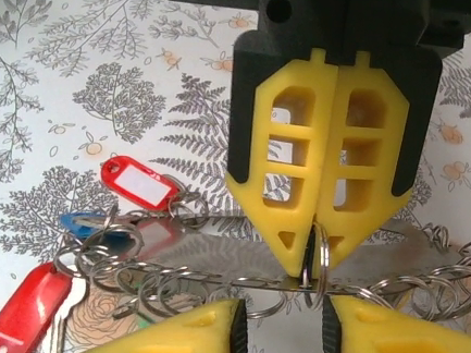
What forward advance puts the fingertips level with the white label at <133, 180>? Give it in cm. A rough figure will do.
15 centimeters

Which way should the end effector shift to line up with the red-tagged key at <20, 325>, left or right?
Left

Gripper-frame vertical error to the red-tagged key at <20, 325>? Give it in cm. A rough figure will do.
8 centimeters down

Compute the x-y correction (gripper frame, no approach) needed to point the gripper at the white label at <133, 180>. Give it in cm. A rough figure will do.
9 centimeters left and 5 centimeters down

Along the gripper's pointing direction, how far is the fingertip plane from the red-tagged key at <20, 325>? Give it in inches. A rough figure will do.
3 inches

